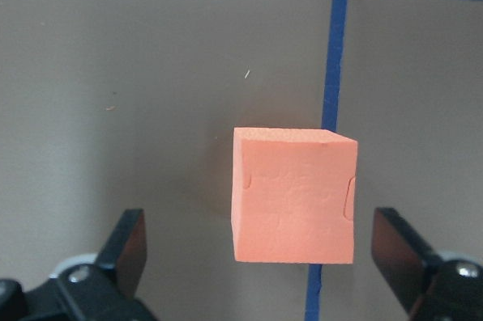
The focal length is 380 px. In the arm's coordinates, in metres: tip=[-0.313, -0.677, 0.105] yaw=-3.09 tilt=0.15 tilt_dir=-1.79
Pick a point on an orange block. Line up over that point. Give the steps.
Orange block: at (292, 174)
Going straight down, the gripper lands at: (252, 202)
Gap right in the image: about 0.020 m
Gap up in the image: about 0.014 m
Image right, in the arm's axes = (cos(yaw), sin(yaw)) = (cos(-3.09), sin(-3.09)) = (-0.999, -0.052)
Image up, in the arm's axes = (-sin(yaw), cos(yaw)) = (0.052, -0.999)
Move = gap right * image right + gap up * image up = 0.020 * (-0.999, -0.052) + 0.014 * (0.052, -0.999) = (-0.019, -0.015) m
Target = tip + move = (-0.313, -0.677) + (-0.019, -0.015) = (-0.332, -0.692) m
Length of the move = sqrt((-0.019)^2 + (-0.015)^2) = 0.024 m
Lined up to begin with (within 0.02 m)? 0.024 >= 0.02, so no
